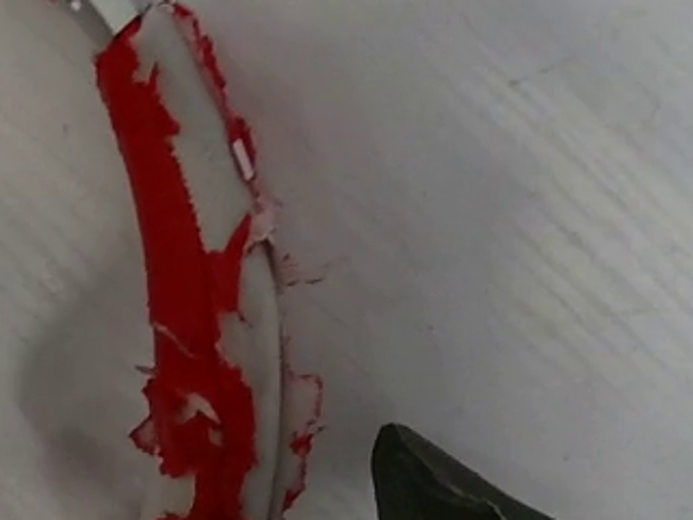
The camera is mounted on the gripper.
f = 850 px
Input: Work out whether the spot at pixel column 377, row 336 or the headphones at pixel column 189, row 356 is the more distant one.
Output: the spot at pixel column 377, row 336
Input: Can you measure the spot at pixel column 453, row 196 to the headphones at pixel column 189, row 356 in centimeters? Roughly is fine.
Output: approximately 5 cm
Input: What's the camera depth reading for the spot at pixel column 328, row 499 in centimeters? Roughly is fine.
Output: approximately 16 cm
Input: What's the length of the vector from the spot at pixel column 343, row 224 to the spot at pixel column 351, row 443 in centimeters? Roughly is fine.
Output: approximately 4 cm
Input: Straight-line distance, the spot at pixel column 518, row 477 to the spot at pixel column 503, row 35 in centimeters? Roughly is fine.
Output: approximately 8 cm
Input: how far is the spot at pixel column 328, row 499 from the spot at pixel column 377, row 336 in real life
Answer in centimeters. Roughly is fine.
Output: approximately 3 cm
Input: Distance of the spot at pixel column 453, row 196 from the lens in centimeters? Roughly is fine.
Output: approximately 15 cm
